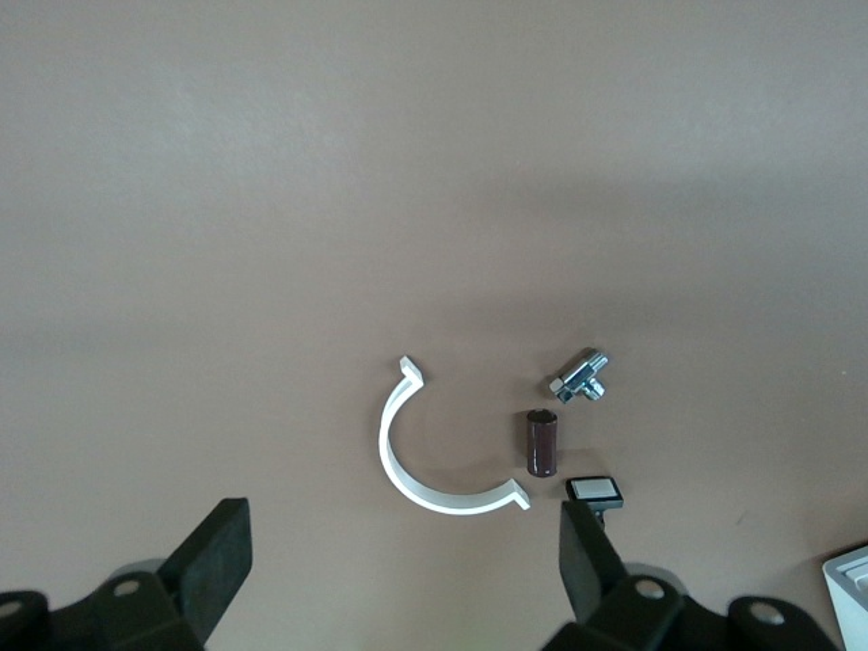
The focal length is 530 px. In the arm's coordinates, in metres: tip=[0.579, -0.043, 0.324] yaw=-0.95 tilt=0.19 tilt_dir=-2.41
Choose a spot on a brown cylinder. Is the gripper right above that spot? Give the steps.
Brown cylinder: at (543, 446)
Spot straight below the gripper: (418, 299)
Gap right in the picture: about 0.116 m
Gap up in the picture: about -0.142 m
Picture right, in the arm's axes = (cos(yaw), sin(yaw)) = (cos(-0.95), sin(-0.95)) = (0.582, -0.813)
Picture up, in the arm's axes = (-sin(yaw), cos(yaw)) = (0.813, 0.582)
Move = gap right * picture right + gap up * picture up = 0.116 * (0.582, -0.813) + (-0.142) * (0.813, 0.582) = (-0.048, -0.177) m
Target = tip + move = (0.579, -0.043) + (-0.048, -0.177) = (0.531, -0.220) m
Distance to move = sqrt((-0.048)^2 + (-0.177)^2) = 0.183 m
Lined up (within 0.02 m)? 0.183 >= 0.02, so no
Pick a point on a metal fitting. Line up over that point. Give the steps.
Metal fitting: at (583, 376)
Spot straight below the gripper: (418, 299)
Gap right in the picture: about 0.152 m
Gap up in the picture: about -0.072 m
Picture right, in the arm's axes = (cos(yaw), sin(yaw)) = (cos(-0.95), sin(-0.95)) = (0.582, -0.813)
Picture up, in the arm's axes = (-sin(yaw), cos(yaw)) = (0.813, 0.582)
Move = gap right * picture right + gap up * picture up = 0.152 * (0.582, -0.813) + (-0.072) * (0.813, 0.582) = (0.030, -0.165) m
Target = tip + move = (0.579, -0.043) + (0.030, -0.165) = (0.609, -0.208) m
Distance to move = sqrt(0.030^2 + (-0.165)^2) = 0.168 m
Lined up before moving (within 0.02 m)? 0.168 >= 0.02, so no
